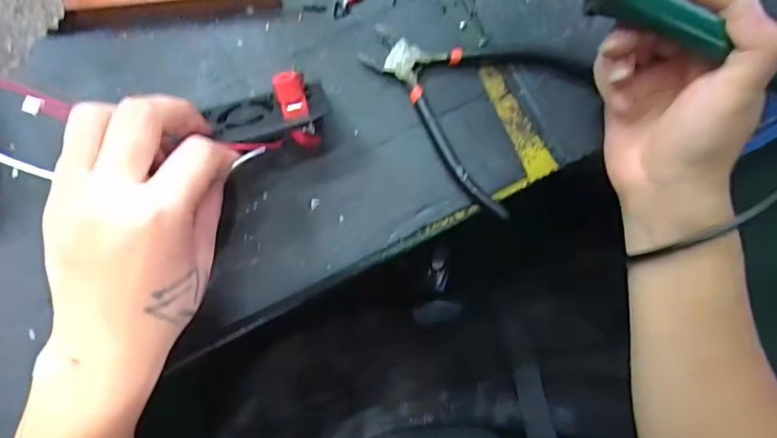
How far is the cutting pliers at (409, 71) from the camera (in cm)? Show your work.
Opposite edges: (377, 25), (507, 218)
Physical size across the line of sight ≈ 15.4 cm
Size in the image = √((507 − 377)² + (218 − 25)²) = 233 px
Focal length ≈ 510 px
Depth = focal length × physical size / size in the image = 510 × 15.4 / 233 = 33.7 cm
